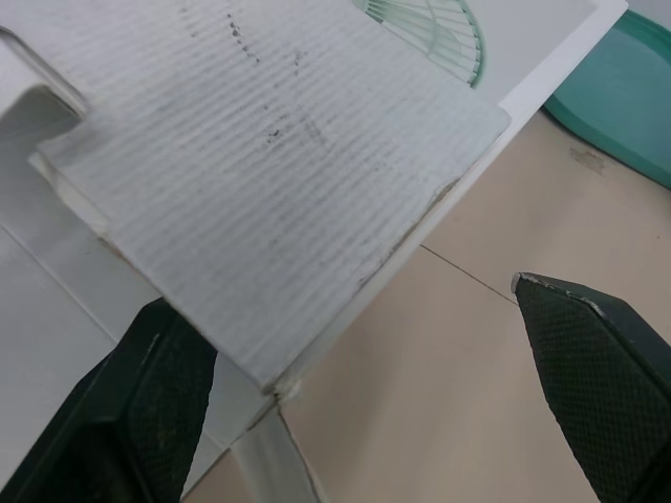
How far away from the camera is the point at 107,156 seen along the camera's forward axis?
65 millimetres

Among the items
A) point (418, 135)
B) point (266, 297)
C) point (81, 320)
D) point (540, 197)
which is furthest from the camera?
point (540, 197)

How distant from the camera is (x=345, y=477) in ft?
0.443

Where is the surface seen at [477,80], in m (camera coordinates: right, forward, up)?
(0.043, 0.123, 0.052)

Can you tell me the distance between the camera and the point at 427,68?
97 mm

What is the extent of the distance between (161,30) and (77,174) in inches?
1.37

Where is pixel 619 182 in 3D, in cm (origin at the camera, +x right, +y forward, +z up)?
(18.3, 26.4, 4.5)

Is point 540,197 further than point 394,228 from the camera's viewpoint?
Yes

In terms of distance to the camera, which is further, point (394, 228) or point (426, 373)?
point (426, 373)

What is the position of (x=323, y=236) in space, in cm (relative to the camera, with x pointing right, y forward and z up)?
(-0.2, 7.1, 0.3)

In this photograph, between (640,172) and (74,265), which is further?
(640,172)

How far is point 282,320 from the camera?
0.064 meters

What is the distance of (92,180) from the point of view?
2.44 inches

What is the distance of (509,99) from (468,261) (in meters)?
0.092

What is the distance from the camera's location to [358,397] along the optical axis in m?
0.151

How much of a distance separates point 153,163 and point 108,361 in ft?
0.105

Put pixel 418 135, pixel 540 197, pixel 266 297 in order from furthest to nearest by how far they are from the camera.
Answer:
pixel 540 197 → pixel 418 135 → pixel 266 297

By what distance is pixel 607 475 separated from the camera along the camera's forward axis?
0.220ft

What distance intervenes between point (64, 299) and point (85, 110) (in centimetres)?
10.0

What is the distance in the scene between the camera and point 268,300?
2.56 inches

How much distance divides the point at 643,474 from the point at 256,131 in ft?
0.275

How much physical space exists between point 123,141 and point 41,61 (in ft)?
0.057

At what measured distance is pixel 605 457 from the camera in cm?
6.7
